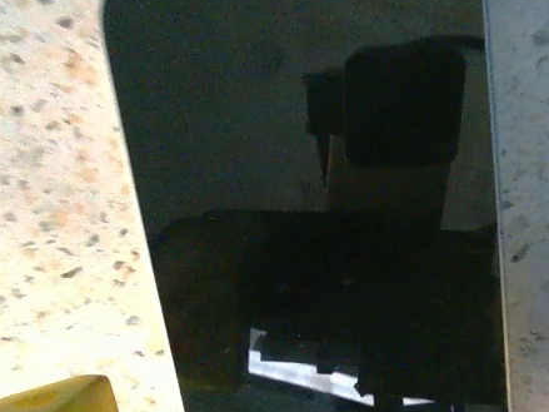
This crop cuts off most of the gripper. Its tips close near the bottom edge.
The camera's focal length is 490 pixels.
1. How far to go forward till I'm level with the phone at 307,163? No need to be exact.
0.03 m
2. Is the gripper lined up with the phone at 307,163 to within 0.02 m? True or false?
False
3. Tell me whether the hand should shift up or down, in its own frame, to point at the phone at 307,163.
Up
